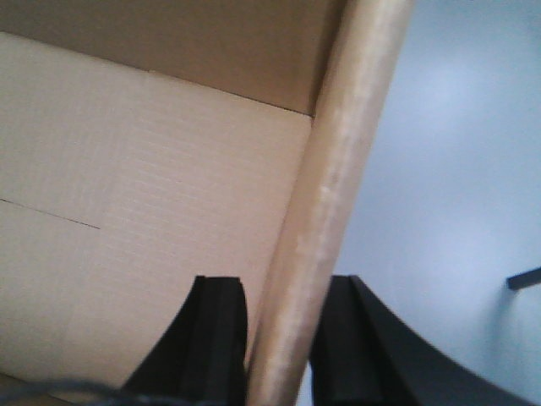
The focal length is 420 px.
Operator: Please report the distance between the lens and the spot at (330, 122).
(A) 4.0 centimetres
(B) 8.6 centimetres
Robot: (B)
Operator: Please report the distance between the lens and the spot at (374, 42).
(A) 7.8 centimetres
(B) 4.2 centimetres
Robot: (A)
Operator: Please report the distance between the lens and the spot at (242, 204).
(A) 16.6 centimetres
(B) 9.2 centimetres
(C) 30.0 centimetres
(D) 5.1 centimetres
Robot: (C)
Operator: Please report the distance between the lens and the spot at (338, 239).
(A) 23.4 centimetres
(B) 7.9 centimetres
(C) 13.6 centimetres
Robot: (B)
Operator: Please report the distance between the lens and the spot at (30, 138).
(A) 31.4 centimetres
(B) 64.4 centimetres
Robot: (A)
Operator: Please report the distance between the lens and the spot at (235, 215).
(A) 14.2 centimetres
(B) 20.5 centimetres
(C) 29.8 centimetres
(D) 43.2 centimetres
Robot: (C)
